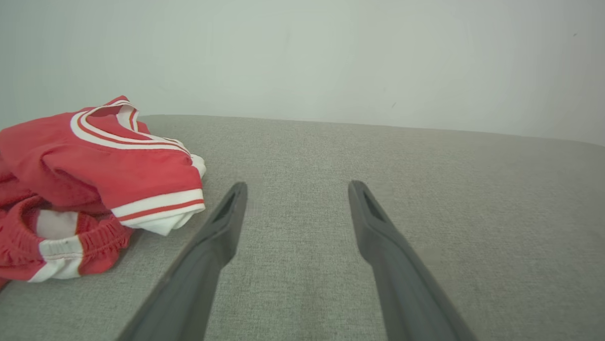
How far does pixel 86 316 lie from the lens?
0.153m

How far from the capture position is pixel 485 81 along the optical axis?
0.606 metres

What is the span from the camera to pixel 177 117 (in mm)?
445

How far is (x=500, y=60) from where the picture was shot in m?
0.582

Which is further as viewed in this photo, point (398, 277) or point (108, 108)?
point (108, 108)

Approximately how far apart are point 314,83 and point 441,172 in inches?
15.27

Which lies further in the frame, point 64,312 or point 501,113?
point 501,113

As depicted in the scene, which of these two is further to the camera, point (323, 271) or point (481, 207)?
point (481, 207)

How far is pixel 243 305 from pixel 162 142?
0.165 m

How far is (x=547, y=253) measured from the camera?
0.726 feet

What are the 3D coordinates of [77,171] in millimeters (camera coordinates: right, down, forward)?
(-159, 1, 163)

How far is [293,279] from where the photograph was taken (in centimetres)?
18.6

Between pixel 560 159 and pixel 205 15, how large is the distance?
72.4 cm

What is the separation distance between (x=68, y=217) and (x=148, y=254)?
7.6 centimetres

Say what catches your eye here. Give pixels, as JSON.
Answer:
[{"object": "garment", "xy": [81, 186]}]

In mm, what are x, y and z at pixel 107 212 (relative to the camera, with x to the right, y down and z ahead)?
(-183, 39, 217)

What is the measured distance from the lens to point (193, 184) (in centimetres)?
19.2

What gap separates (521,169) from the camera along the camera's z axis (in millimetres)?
345
